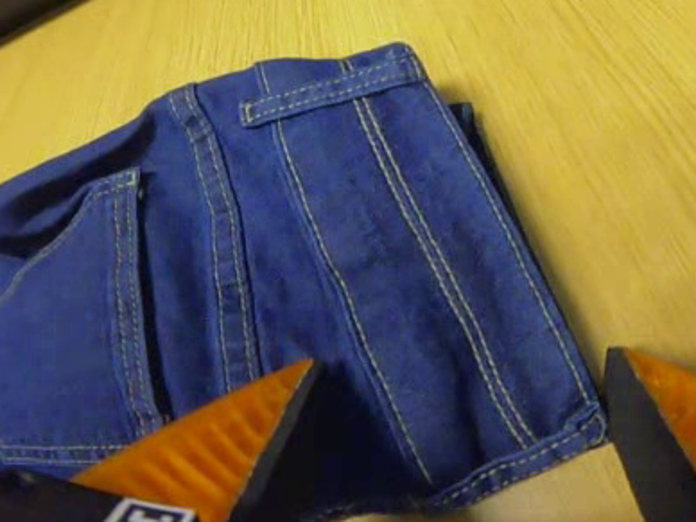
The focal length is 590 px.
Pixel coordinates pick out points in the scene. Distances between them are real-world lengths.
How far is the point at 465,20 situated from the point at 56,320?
0.240 meters

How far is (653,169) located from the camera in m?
0.186

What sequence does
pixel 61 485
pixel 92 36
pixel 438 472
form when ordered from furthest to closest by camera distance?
pixel 92 36 → pixel 438 472 → pixel 61 485

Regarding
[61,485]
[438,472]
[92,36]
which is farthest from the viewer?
[92,36]

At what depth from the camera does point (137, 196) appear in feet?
0.666

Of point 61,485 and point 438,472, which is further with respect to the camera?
point 438,472

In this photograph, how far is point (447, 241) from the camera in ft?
0.572

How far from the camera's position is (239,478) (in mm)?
107

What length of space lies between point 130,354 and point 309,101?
0.120m

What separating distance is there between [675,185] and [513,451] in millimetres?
118

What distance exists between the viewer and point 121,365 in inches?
6.87

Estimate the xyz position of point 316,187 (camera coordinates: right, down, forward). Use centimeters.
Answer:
(-1.0, -2.7, 19.0)

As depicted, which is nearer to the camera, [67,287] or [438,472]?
[438,472]

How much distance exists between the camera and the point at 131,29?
0.367 m

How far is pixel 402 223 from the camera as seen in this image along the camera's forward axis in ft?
0.584

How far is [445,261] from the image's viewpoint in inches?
6.74

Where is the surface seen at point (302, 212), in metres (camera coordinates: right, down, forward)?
(-0.015, -0.017, 0.187)

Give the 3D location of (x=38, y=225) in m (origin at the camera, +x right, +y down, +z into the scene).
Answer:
(-0.130, -0.009, 0.219)

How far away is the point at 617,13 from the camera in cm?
23.0

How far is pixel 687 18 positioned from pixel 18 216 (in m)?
0.318

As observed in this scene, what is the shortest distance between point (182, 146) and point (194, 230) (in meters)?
0.042

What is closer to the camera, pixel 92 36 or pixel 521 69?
pixel 521 69

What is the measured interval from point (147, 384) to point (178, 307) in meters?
0.031
